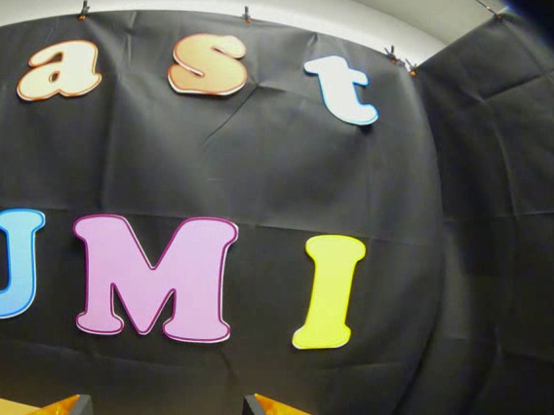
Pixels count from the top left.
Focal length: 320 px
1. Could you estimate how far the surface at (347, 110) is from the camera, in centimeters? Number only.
89.2
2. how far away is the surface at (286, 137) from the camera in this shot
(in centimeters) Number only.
79.4
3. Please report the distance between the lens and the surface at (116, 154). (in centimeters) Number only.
64.3
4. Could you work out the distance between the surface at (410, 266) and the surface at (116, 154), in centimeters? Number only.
84.7
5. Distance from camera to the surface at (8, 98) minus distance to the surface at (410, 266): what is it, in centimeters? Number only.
-28.7
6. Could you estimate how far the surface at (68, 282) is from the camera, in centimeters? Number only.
56.8
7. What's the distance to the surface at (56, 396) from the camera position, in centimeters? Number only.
51.0
